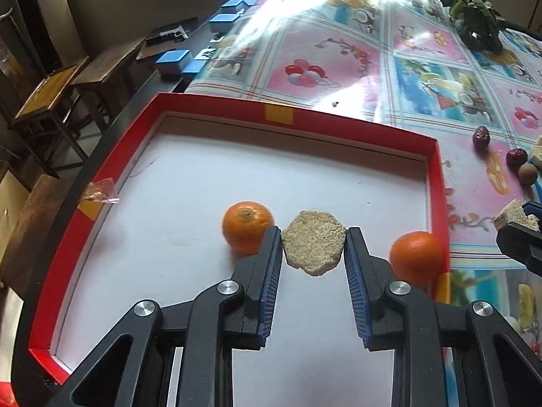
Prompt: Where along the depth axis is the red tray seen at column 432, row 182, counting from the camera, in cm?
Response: I'd estimate 20.9 cm.

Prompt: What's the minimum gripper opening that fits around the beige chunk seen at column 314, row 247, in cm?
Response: It's about 2.6 cm across.

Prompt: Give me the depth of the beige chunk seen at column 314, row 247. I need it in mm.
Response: 109 mm from the camera.

